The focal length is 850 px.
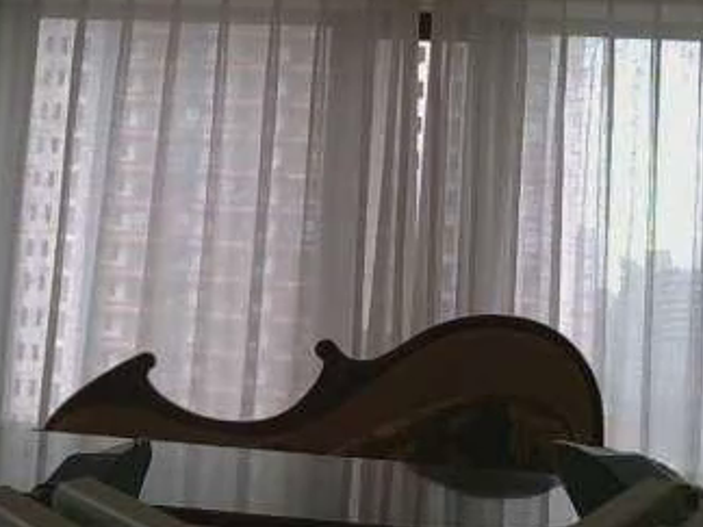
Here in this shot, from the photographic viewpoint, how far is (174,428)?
2.40 metres

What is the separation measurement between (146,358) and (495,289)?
4.124 ft

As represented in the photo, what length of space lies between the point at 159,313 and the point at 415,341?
3.513ft

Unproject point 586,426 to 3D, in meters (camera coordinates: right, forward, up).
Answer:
(0.642, 2.354, -0.446)

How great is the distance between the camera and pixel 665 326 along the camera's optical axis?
299.0 cm

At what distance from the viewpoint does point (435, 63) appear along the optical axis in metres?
3.12

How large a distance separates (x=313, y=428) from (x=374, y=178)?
3.393ft

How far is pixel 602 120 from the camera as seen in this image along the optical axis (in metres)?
3.07

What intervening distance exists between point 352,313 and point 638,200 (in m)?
1.08

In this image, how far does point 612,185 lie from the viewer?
10.001 ft

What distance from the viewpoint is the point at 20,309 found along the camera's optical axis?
10.163 ft

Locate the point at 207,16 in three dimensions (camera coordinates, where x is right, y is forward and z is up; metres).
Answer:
(-0.539, 3.145, 0.923)

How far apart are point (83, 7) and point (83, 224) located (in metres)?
0.83

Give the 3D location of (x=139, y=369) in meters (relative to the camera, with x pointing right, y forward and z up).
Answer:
(-0.624, 2.481, -0.313)

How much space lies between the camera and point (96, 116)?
3.14m

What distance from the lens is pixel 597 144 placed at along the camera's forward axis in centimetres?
306.7

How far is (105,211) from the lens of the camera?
3102mm

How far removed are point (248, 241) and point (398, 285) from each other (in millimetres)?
561
